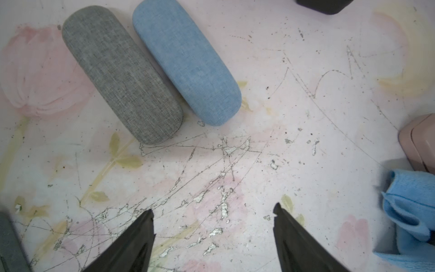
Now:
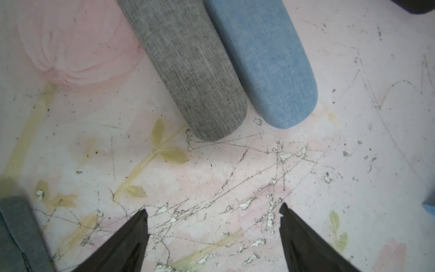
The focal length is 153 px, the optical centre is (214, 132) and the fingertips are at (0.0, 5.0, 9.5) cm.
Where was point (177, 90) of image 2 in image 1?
[116, 106]
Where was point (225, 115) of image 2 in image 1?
[159, 121]
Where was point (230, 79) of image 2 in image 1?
[160, 92]
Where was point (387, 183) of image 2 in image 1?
[334, 163]
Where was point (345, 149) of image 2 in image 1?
[286, 137]
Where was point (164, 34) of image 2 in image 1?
[102, 66]
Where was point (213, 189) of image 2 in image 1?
[167, 187]
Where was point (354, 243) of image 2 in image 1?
[311, 224]
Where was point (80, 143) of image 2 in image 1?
[50, 161]
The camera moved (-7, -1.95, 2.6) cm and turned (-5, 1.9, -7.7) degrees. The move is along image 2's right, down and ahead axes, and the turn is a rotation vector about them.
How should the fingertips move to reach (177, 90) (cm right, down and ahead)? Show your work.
Same point in image 1: (116, 106)
Lens distortion: small
With the camera's turn undone = (116, 106) rotated by (5, -1.9, 7.7) degrees = (112, 77)
Disparity in x = 112 - 177 = -65 px
Pixels from centre = 112 - 214 = -102 px
Depth = (focal length * move right - pixels from centre * move ahead) / disparity = (153 * (-7) - (-102) * 2.6) / (-65) = (-1071 - (-265.2)) / (-65) = -805.8 / (-65) = 12.4 cm
Right of the camera ≈ -3.1 cm
Down from the camera ≈ -3.2 cm
Offset = (right, down, depth) - fingertips = (-3.1, -3.2, 12.4) - (0.0, 5.0, 9.5) = (-3.1, -8.2, 2.9) cm
Would closing now pinch that exact spot? no
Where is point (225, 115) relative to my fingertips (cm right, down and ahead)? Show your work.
Same point in image 1: (159, 121)
Lens distortion: small
With the camera's turn undone = (159, 121) rotated by (5, -1.9, 7.7) degrees = (155, 99)
Disparity in x = 155 - 225 = -70 px
Pixels from centre = 155 - 214 = -59 px
Depth = (focal length * move right - pixels from centre * move ahead) / disparity = (153 * (-7) - (-59) * 2.6) / (-70) = (-1071 - (-153.4)) / (-70) = -917.6 / (-70) = 13.1 cm
Right of the camera = (x - centre x) * depth / focal length = (225 - 214) * 13.1 / 153 = 0.9 cm
Down from the camera = (y - centre y) * depth / focal length = (115 - 132) * 13.1 / 153 = -1.5 cm
Offset = (right, down, depth) - fingertips = (0.9, -1.5, 13.1) - (0.0, 5.0, 9.5) = (0.9, -6.5, 3.6) cm
Would closing now pinch that exact spot? no
